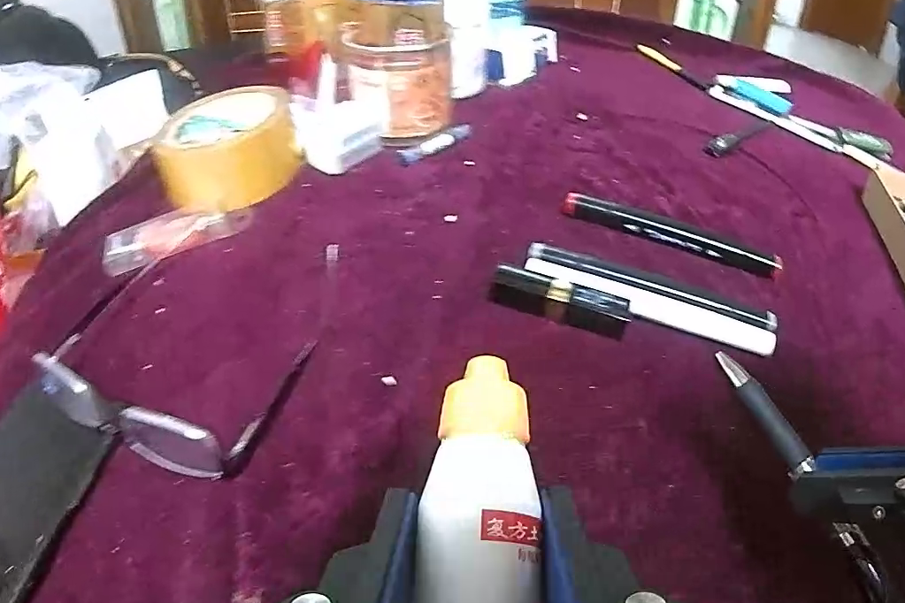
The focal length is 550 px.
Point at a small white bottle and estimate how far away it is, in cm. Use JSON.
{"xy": [477, 559], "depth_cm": 10.0}
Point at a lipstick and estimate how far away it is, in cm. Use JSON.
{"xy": [561, 300], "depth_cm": 27.2}
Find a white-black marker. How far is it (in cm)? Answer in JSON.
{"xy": [663, 302], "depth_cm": 27.8}
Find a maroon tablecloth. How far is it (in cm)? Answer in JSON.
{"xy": [362, 329], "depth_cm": 27.5}
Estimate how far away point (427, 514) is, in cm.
10.7
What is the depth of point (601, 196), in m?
0.358
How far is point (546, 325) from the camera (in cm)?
28.1
